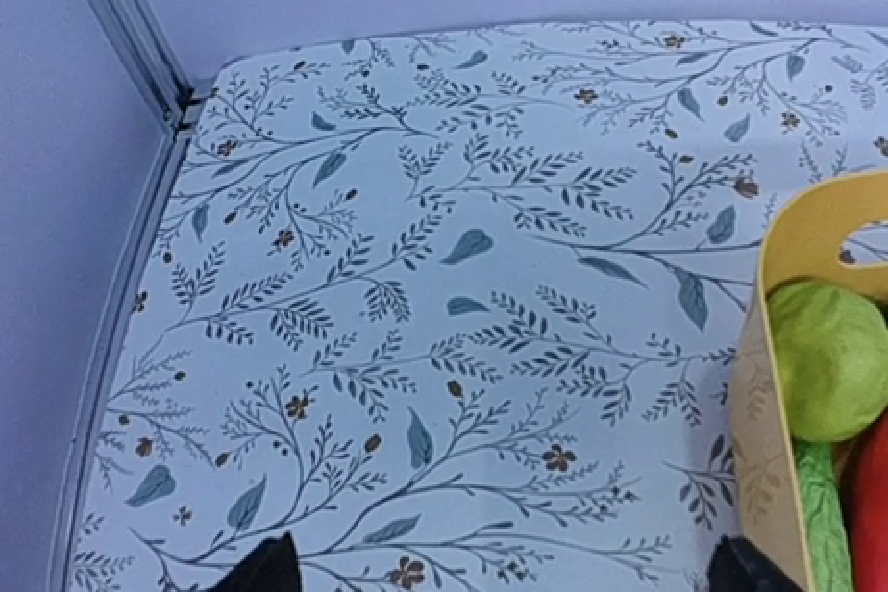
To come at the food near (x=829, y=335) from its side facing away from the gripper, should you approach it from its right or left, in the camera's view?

right

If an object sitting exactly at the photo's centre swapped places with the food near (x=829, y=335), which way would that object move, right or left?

right

